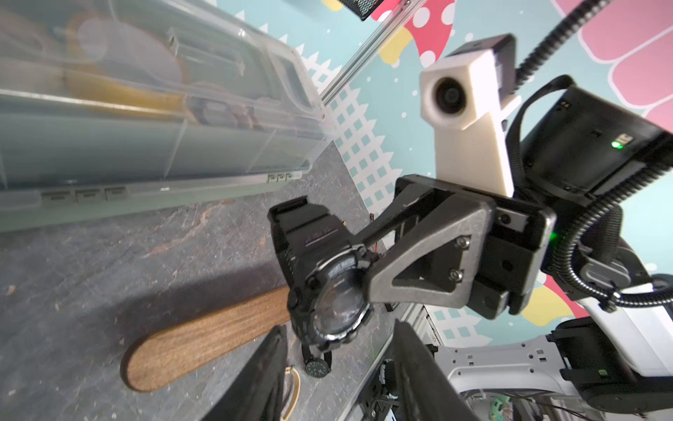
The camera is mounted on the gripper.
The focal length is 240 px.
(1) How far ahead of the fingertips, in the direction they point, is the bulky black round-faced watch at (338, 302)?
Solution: Along the tool axis, the bulky black round-faced watch at (338, 302) sits beyond the tool tip by 0.8 inches.
